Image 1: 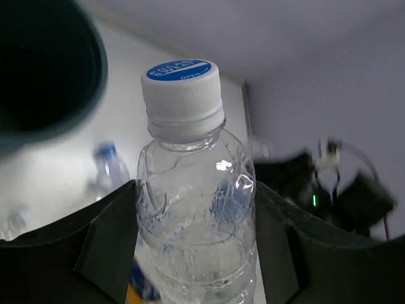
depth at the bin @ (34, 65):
15.8 inches
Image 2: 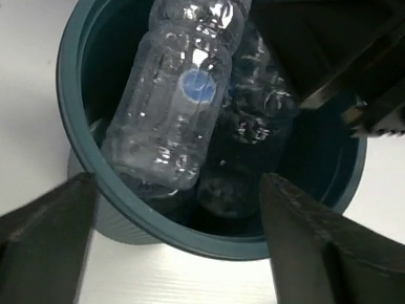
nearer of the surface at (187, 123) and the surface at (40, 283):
the surface at (40, 283)
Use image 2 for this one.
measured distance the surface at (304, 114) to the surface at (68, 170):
10.2 inches
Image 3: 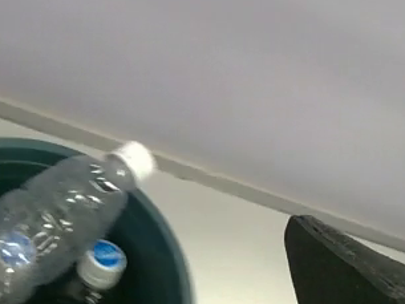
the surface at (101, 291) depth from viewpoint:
15.4 inches
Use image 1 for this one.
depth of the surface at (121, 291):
4.4 inches
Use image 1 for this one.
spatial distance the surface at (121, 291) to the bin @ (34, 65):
16.1 inches
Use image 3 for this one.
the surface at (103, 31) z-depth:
23.2 inches
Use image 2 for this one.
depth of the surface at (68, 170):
17.6 inches
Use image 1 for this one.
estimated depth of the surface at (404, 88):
26.3 inches
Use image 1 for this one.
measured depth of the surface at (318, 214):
16.4 inches
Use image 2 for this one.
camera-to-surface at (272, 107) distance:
11.9 inches
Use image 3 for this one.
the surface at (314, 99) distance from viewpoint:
25.7 inches
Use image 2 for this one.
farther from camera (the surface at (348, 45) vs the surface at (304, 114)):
the surface at (304, 114)
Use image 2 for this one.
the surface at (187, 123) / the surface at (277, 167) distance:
4.2 inches
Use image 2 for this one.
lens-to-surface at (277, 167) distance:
13.1 inches
